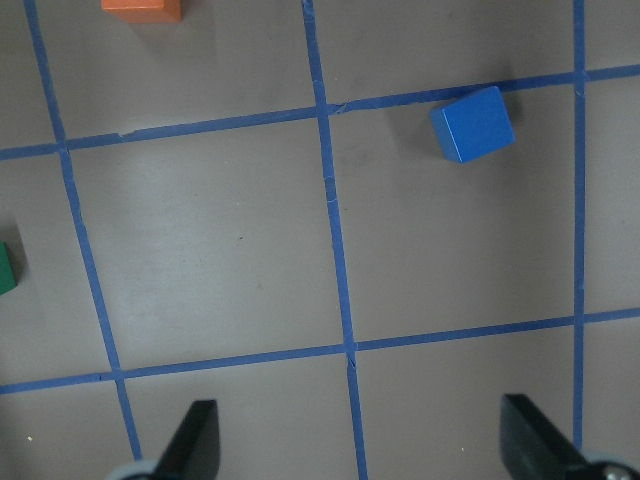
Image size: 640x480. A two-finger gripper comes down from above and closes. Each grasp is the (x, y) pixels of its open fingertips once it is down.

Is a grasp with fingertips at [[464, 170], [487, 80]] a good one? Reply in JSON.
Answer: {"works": true}

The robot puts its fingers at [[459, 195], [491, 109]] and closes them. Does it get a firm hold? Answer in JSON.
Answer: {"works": false, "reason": "finger_hits_object"}

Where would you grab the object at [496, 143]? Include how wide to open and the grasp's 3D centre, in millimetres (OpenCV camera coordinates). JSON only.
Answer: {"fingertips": [[430, 94], [504, 154]], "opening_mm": 87, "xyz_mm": [127, -100, 414]}

